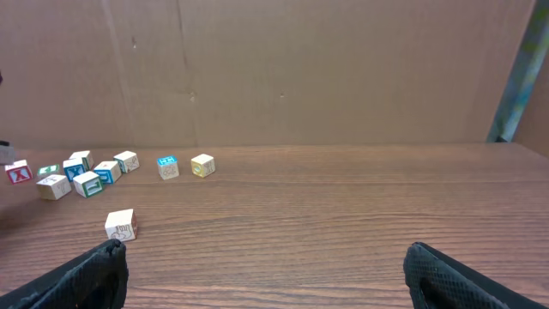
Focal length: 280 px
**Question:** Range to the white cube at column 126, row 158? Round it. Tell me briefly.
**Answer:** About 52 centimeters.

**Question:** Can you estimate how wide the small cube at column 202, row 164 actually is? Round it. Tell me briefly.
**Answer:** Just about 4 centimeters.

